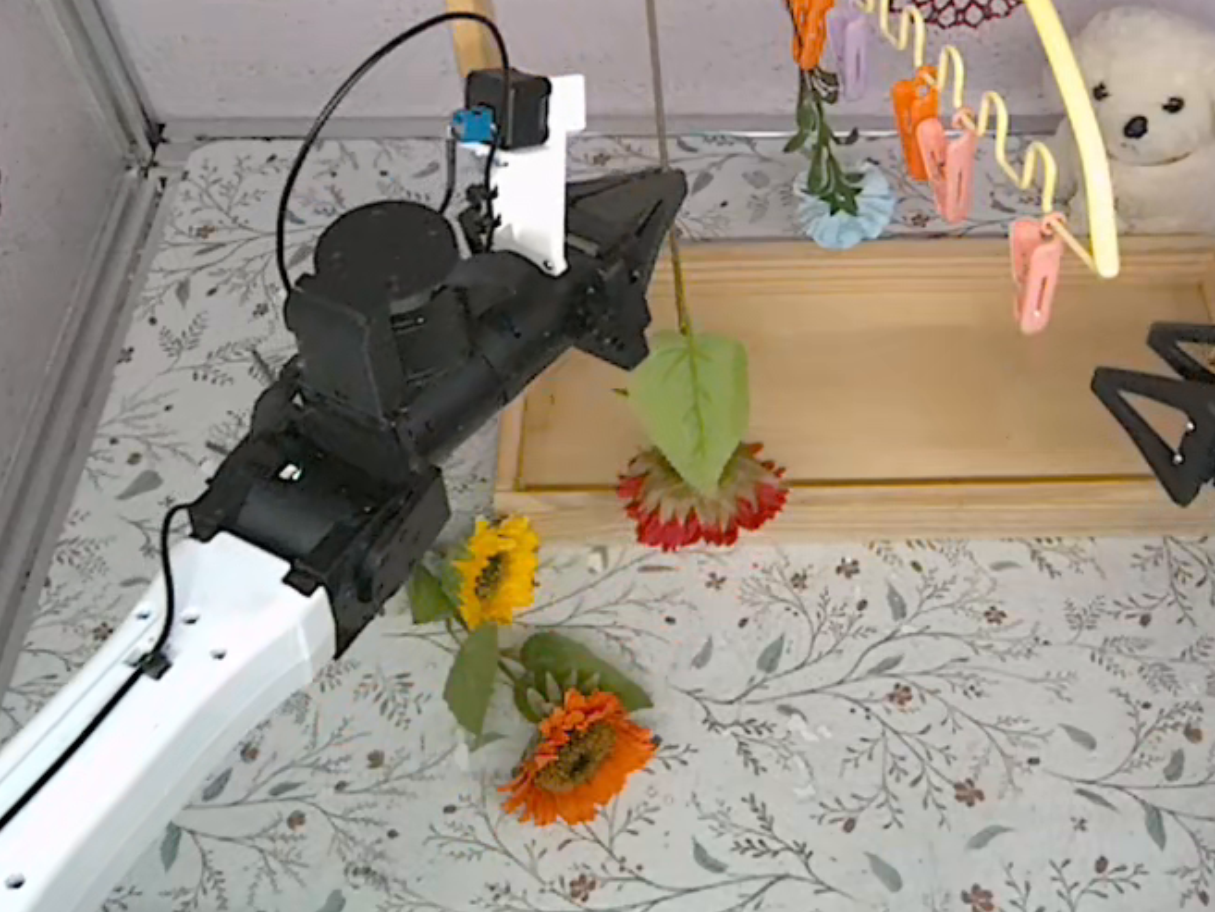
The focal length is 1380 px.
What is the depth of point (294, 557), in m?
0.527
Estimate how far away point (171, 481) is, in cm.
101.8
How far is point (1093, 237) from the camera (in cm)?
59.7
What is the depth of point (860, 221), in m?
1.002
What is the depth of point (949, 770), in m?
0.875
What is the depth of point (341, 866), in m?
0.840
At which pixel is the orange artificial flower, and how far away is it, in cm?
(589, 746), 84.2 cm
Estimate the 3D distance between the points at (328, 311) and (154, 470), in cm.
57.8
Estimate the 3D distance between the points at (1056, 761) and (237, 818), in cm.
51.9
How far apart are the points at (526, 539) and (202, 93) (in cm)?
56.2
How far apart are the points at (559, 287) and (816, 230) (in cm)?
40.3
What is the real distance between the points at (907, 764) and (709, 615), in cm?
16.4
